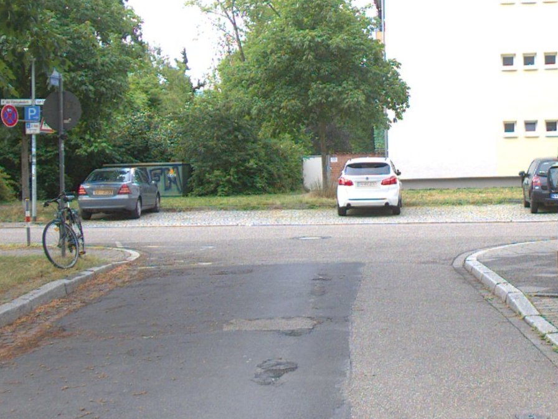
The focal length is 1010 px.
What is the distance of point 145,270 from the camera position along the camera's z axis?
15.9m

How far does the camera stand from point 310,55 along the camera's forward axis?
31936 mm

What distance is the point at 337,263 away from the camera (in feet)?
49.7

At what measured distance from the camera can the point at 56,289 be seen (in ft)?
42.3

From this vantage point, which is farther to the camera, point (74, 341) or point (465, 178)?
point (465, 178)

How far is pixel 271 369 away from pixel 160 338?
7.04 feet

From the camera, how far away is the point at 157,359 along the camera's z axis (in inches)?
333

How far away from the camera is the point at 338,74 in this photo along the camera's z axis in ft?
109

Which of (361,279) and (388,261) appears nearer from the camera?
(361,279)

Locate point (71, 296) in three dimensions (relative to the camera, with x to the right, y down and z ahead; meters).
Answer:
(-2.66, 1.05, 13.23)

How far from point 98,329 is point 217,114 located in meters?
30.6

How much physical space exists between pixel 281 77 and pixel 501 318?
2358 centimetres

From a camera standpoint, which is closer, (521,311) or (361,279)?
(521,311)

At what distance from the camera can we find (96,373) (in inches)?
319

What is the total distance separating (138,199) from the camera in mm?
30229

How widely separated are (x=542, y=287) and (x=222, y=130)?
30812mm

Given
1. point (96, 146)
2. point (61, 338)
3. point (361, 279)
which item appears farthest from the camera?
point (96, 146)

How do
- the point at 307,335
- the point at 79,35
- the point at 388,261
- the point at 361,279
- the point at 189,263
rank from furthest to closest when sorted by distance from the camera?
1. the point at 79,35
2. the point at 189,263
3. the point at 388,261
4. the point at 361,279
5. the point at 307,335

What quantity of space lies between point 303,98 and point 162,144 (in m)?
13.2

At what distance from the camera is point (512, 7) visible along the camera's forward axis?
1676 inches

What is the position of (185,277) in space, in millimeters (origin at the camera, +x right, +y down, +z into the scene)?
(-1320, 918, 14511)

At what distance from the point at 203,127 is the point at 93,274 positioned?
1049 inches

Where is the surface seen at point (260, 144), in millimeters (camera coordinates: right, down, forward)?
(-760, -2595, 42259)
